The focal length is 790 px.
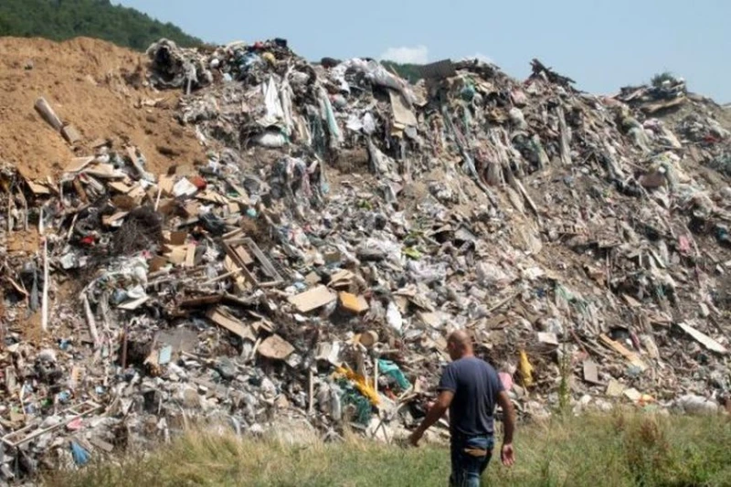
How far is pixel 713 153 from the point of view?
18844 mm

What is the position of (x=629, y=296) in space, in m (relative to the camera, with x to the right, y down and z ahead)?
(4.52, 0.91, 13.54)

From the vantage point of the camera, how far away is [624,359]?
11.9 meters

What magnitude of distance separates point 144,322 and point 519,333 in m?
5.25

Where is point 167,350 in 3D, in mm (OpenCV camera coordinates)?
(-2151, 1162, 8586)

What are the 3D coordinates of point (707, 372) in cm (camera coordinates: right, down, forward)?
(535, 201, 1234)

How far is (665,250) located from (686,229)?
123 centimetres

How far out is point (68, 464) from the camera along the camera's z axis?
6957 mm

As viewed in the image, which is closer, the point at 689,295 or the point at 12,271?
the point at 12,271

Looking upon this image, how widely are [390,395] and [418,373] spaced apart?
620 mm

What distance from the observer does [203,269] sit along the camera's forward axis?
962 cm

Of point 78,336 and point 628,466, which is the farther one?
point 78,336

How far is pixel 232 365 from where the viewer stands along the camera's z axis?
28.8 ft

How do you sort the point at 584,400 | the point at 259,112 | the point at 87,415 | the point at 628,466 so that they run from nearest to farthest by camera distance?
the point at 628,466
the point at 87,415
the point at 584,400
the point at 259,112

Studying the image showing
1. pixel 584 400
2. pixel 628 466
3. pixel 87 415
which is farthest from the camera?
pixel 584 400

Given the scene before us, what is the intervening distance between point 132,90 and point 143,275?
15.5 ft

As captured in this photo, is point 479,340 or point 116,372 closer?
point 116,372

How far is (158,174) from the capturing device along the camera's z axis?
36.4ft

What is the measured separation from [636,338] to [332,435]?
6.25 meters

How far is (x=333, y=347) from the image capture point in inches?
371

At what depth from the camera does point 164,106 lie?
1270 cm

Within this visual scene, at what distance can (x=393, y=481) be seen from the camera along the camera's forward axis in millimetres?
5492

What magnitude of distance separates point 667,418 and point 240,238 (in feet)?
18.0
